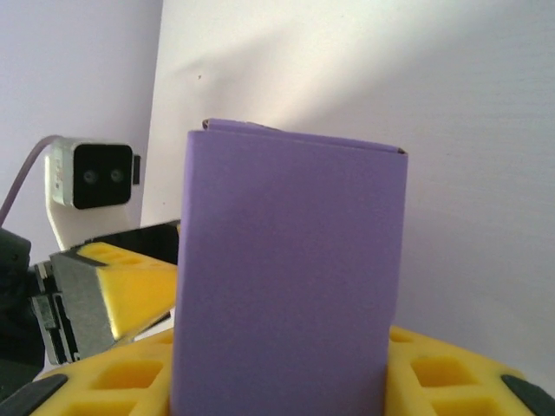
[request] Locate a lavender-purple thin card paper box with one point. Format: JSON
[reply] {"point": [290, 269]}
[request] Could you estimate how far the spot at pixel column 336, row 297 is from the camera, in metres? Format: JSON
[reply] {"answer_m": 0.063}
